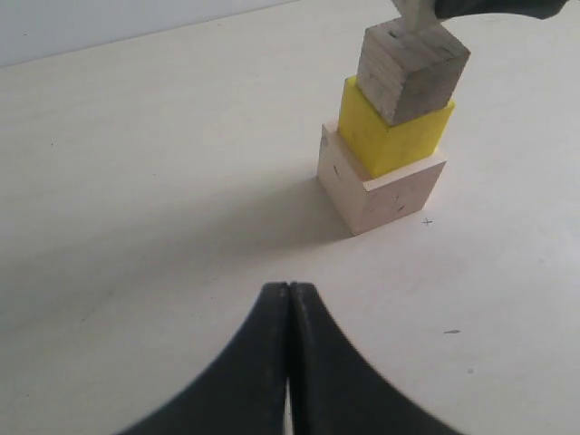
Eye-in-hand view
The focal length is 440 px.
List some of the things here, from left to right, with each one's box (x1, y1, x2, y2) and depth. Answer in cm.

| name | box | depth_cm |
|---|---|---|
| pink wooden block | [318, 121, 446, 235] | 37.7 |
| yellow block | [339, 76, 455, 178] | 33.3 |
| gray wooden block | [357, 18, 470, 125] | 27.8 |

